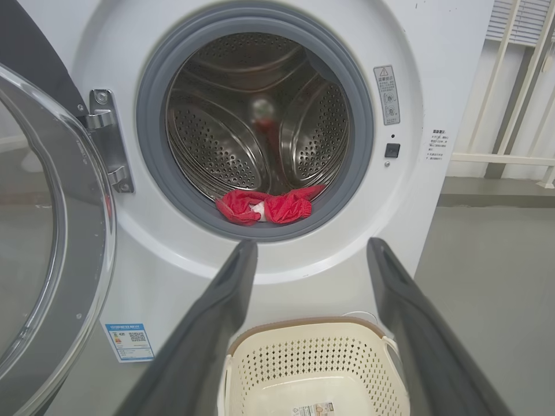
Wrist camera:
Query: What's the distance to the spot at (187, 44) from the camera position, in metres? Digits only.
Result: 0.364
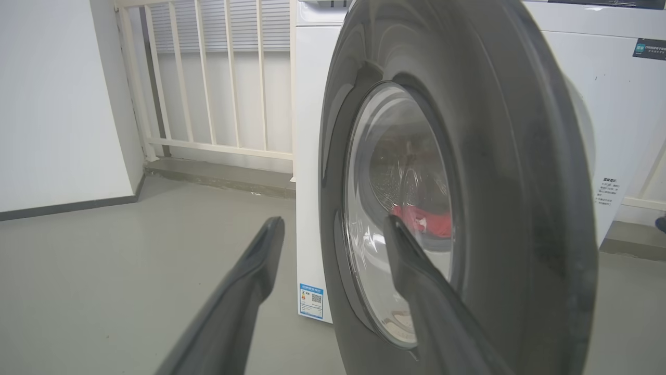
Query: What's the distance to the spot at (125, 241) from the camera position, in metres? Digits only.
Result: 1.068
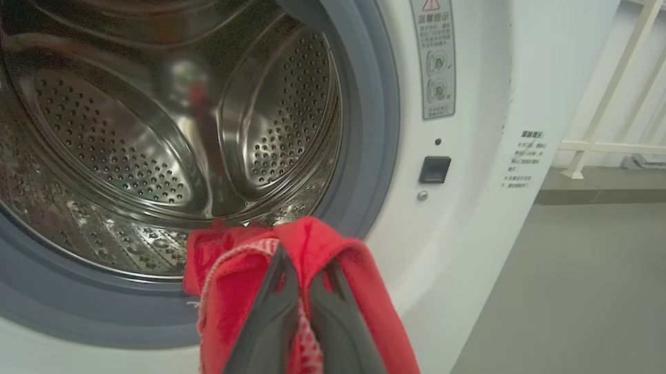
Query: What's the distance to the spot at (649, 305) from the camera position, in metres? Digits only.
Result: 0.935
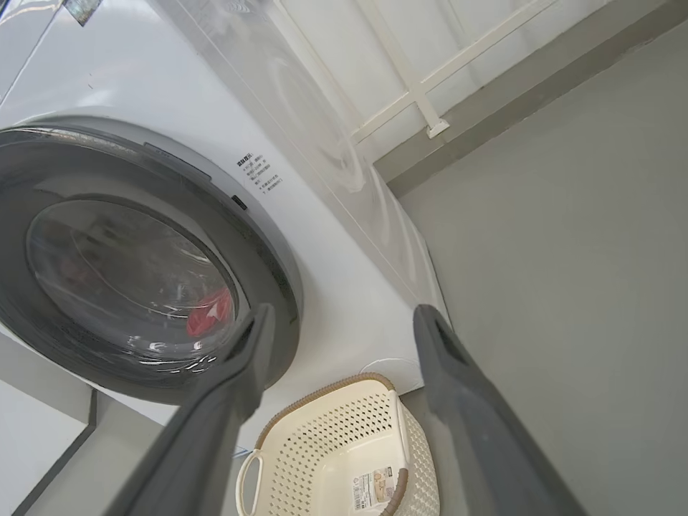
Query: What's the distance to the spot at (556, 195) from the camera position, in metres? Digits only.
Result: 0.815
